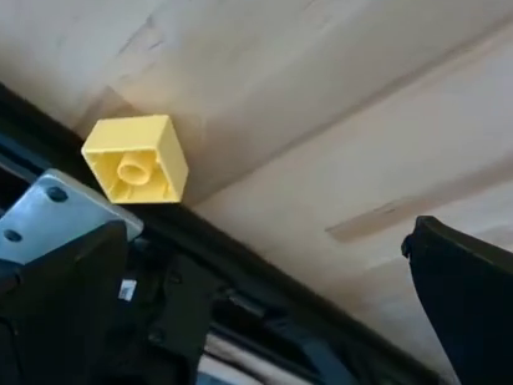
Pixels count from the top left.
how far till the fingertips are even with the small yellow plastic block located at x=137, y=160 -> 5.2 cm
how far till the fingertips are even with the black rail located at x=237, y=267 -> 8.6 cm
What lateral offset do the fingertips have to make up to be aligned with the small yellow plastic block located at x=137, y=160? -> left by 4.6 cm
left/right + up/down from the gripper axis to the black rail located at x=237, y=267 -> left by 0.5 cm, then down by 6.9 cm
